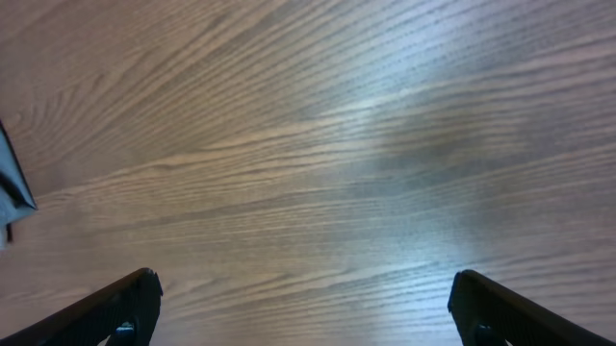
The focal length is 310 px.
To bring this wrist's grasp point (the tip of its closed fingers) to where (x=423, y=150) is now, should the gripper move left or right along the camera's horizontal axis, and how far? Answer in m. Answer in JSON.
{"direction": "right", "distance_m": 0.105}

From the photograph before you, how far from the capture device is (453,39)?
24.6cm

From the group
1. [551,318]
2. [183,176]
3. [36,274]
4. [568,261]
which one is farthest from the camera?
[36,274]

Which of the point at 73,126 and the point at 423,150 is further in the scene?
the point at 73,126

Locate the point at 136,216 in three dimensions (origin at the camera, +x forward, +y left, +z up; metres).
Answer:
(0.421, 0.229, -0.061)

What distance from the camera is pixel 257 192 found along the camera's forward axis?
0.344 m

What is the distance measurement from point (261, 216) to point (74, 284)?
0.396m

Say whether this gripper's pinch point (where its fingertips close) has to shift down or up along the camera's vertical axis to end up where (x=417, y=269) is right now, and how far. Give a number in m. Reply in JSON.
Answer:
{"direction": "down", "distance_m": 0.061}

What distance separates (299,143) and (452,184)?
146 mm

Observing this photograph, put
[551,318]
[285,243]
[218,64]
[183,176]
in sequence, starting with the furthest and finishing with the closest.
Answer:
[183,176] > [285,243] > [218,64] > [551,318]

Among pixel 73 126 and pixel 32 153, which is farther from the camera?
pixel 32 153

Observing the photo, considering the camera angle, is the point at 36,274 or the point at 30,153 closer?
the point at 30,153

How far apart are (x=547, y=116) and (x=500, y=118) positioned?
0.102 ft

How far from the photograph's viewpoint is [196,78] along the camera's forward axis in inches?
13.16

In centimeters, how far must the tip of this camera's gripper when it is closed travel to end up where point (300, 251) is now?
25.6

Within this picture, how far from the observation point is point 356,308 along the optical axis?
339mm

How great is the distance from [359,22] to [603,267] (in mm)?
283

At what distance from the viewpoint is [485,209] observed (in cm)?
26.9

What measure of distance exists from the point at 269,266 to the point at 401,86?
24.3cm

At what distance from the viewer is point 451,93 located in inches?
10.06

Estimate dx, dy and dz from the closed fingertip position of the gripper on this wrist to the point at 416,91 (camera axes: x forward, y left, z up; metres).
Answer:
(0.170, -0.095, 0.103)

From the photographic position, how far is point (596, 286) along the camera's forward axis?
0.839 feet

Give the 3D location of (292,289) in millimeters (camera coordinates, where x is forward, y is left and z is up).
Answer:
(363, 15, -138)

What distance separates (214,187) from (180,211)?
0.066m

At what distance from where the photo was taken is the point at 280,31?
0.953 ft

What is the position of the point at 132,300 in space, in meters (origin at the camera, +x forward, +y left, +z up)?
(0.081, 0.045, -0.034)

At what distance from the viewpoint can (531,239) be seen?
10.34 inches
